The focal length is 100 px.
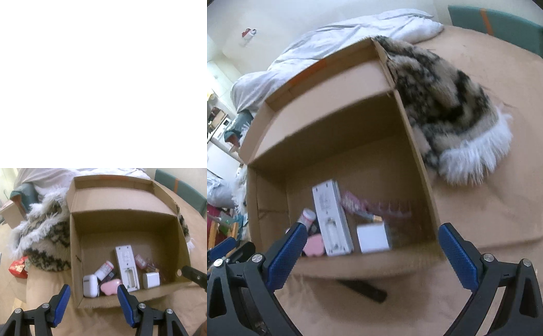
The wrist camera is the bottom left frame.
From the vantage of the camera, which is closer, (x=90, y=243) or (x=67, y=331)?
(x=67, y=331)

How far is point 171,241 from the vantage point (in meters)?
0.26

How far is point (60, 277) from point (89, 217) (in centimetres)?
17.9

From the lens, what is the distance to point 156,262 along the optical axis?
277 millimetres

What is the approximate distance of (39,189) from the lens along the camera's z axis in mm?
356

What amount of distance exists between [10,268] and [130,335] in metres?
1.04

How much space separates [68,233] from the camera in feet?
0.81

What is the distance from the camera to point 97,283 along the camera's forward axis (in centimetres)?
22.4

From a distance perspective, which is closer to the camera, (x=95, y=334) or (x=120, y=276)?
(x=95, y=334)

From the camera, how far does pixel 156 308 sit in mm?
213

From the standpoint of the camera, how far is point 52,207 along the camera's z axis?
0.24m

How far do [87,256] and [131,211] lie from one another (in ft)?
0.54

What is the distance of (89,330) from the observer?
0.590 feet

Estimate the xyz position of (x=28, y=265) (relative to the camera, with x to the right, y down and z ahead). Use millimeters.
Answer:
(-542, 87, 570)

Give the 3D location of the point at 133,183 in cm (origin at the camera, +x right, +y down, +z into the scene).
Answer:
(11.5, -25.3, 29.1)

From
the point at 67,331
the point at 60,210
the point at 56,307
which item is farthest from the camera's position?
the point at 60,210

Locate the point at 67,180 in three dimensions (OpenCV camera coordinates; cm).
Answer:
(-15.2, -32.9, 34.7)

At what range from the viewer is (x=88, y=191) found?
0.26 meters

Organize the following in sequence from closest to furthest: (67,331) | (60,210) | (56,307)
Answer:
(56,307)
(67,331)
(60,210)

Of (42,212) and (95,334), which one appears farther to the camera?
(42,212)

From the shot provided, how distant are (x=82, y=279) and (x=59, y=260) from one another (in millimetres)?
81

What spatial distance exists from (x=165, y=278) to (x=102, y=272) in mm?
203

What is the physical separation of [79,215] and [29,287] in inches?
10.26
